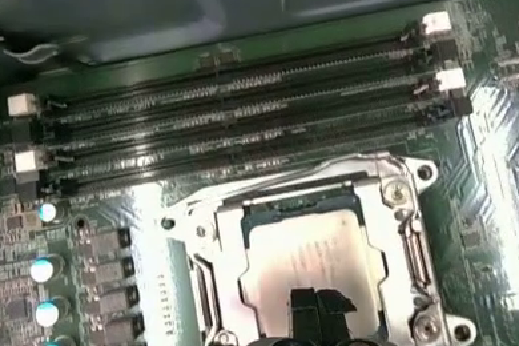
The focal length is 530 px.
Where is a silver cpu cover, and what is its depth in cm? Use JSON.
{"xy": [337, 225], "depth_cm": 18.1}
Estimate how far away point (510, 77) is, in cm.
19.6
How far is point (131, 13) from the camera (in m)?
0.173
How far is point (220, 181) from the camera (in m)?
0.192
